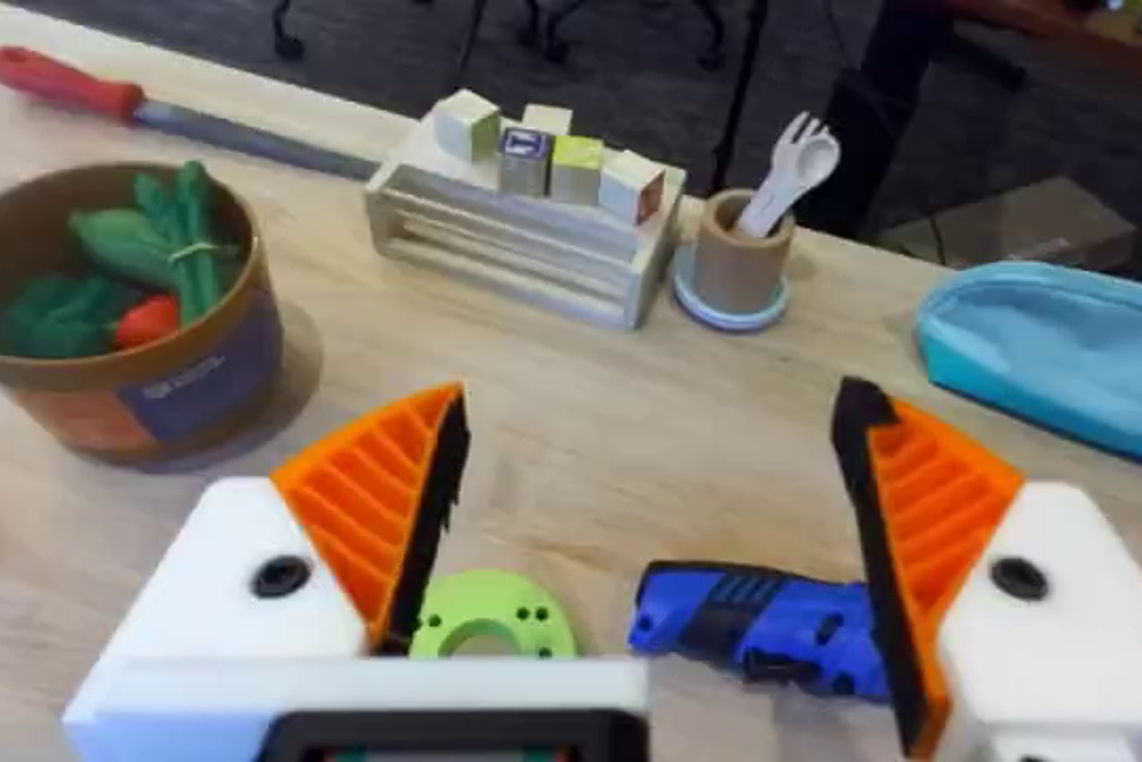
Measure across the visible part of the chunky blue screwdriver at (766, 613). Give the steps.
True span ≈ 4.9 cm
Opposite edges: (757, 679), (773, 570)
Span in pixels = √((773 − 757)² + (679 − 570)²) = 110 px
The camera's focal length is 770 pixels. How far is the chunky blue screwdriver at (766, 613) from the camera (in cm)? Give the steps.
Depth = focal length × true span ÷ span in pixels = 770 × 4.9 ÷ 110 = 34.3 cm
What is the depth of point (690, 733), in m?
0.35
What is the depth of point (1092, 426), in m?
0.47
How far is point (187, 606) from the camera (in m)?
0.11
